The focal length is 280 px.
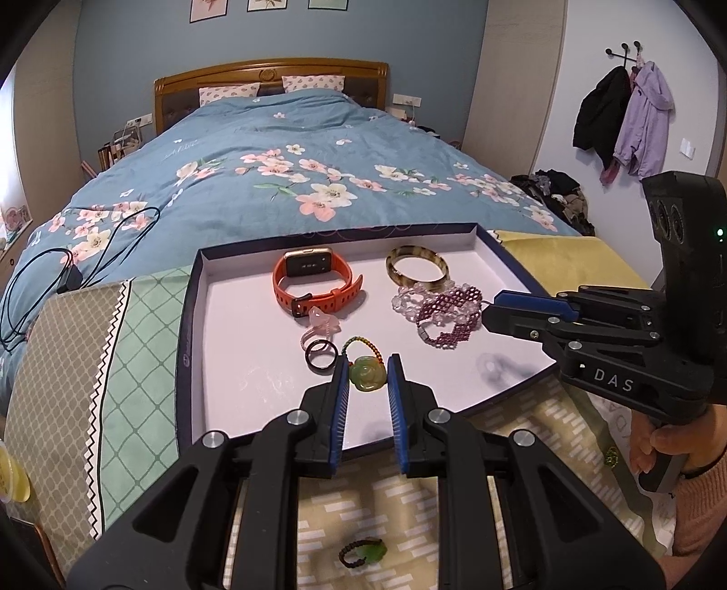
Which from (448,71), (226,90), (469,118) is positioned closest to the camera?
(226,90)

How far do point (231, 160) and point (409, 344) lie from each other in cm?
63.8

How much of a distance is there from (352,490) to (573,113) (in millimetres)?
2088

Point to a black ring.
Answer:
[321,356]

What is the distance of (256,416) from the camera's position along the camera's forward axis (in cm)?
14.9

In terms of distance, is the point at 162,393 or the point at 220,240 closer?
the point at 162,393

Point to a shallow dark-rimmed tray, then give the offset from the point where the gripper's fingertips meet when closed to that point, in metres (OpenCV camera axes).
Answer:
(187, 327), offset (-0.120, -0.011, 0.029)

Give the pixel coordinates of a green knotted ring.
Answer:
(364, 552)

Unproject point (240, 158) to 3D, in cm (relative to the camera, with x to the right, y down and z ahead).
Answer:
(-31.7, -33.7, 59.4)

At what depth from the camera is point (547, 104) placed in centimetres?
129.2

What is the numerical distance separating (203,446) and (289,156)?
767mm

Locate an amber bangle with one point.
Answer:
[417, 269]

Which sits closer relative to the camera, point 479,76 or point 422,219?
point 422,219

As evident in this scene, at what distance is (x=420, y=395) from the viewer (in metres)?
0.094

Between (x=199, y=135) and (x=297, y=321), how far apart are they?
133.8 centimetres

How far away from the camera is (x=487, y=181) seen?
82.8 centimetres

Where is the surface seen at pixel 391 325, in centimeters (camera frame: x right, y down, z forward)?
(1.9, 2.5, 21.6)

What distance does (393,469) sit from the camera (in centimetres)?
13.7

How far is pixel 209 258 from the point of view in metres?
0.220

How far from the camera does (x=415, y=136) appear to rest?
3.818 ft

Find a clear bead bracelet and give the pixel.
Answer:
[407, 300]

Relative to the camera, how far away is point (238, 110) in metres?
1.302

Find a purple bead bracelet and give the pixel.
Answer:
(448, 318)
